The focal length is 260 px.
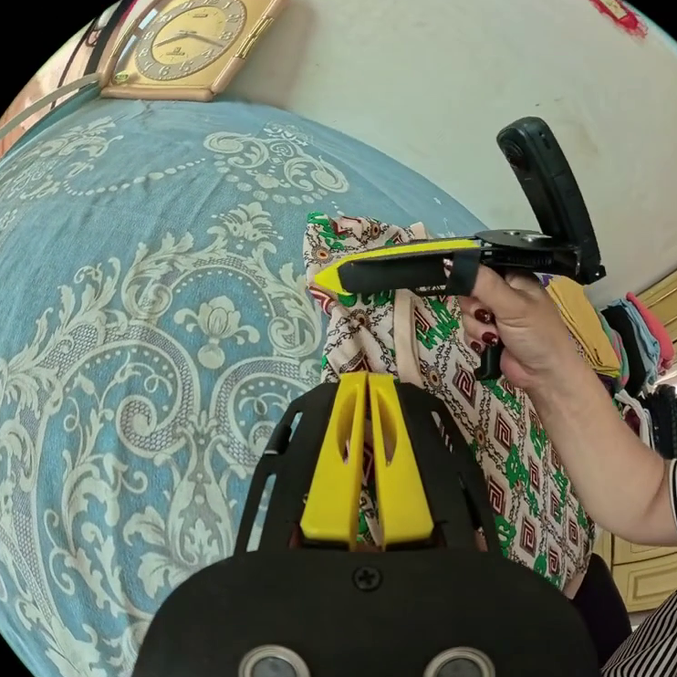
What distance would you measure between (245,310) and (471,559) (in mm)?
281

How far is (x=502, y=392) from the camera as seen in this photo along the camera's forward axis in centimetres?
41.3

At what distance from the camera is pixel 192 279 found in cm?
26.3

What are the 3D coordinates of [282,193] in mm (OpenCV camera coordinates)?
(-103, -258, 421)

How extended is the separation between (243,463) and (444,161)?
116.4 cm

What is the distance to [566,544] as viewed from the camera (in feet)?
0.91

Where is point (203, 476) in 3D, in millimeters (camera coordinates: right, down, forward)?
(-112, 105, 171)

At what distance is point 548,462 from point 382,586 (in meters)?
0.61

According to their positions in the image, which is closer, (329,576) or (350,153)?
(329,576)

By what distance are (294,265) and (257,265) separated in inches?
1.95

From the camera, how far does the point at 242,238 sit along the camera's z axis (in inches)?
12.84

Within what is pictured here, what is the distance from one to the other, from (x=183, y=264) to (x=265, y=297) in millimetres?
107

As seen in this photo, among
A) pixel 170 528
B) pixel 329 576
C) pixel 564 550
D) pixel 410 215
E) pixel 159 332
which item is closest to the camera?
pixel 329 576

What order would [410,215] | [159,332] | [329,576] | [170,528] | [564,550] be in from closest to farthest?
1. [329,576]
2. [170,528]
3. [159,332]
4. [564,550]
5. [410,215]

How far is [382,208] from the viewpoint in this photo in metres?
0.55

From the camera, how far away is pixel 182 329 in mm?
230

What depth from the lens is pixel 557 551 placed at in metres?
0.26

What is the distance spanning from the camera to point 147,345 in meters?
0.20

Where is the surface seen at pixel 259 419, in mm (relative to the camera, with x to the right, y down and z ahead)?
(-73, 70, 219)

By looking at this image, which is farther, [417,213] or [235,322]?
[417,213]

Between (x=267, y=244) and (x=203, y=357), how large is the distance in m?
0.19

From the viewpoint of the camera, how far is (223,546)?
145 mm

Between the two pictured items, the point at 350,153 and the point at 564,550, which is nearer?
the point at 564,550
